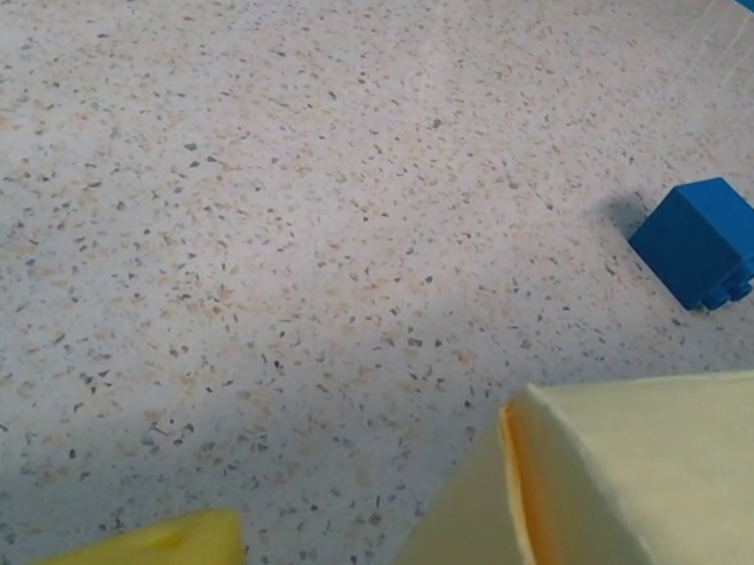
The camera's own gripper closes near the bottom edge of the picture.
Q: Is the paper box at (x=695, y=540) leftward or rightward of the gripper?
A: right
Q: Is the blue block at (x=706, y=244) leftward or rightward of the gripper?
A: right
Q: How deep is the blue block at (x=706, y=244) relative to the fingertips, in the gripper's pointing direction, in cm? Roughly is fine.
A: 15 cm
